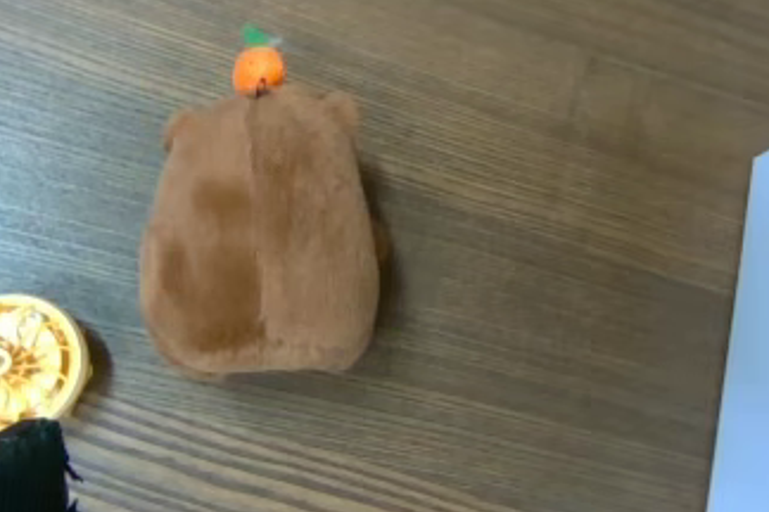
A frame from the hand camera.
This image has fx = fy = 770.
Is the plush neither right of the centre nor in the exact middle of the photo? yes
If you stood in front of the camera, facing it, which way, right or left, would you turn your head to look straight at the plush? right
